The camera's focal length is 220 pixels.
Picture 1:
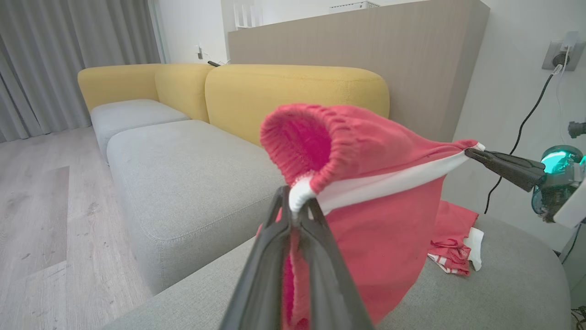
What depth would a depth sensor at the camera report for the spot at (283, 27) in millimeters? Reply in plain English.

The spot at (283, 27) lies at roughly 1182 mm from the camera.

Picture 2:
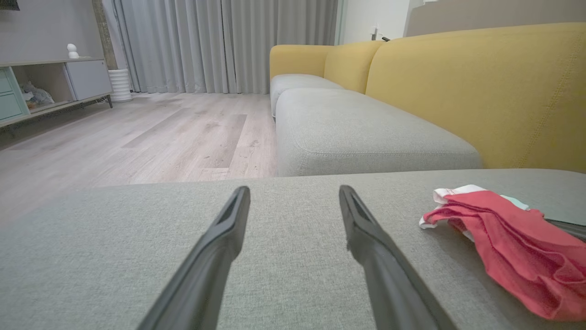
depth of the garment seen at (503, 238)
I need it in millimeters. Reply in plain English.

The garment seen at (503, 238) lies at roughly 168 mm from the camera.

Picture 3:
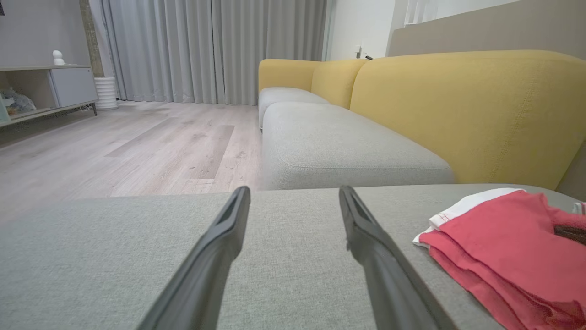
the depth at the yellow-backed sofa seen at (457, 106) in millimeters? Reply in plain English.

The yellow-backed sofa seen at (457, 106) appears at a camera distance of 706 mm.

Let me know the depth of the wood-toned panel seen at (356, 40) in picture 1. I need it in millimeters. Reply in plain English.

The distance between the lens and the wood-toned panel seen at (356, 40) in picture 1 is 908 mm.

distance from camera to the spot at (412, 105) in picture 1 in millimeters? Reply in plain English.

In camera coordinates, the spot at (412, 105) in picture 1 has a depth of 823 mm.

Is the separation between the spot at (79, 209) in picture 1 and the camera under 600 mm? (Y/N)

N

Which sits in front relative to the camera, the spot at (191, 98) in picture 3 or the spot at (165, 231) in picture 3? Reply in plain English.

Comparing the spot at (191, 98) in picture 3 and the spot at (165, 231) in picture 3, the smaller distance from the camera belongs to the spot at (165, 231) in picture 3.

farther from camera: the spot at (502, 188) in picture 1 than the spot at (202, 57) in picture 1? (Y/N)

N

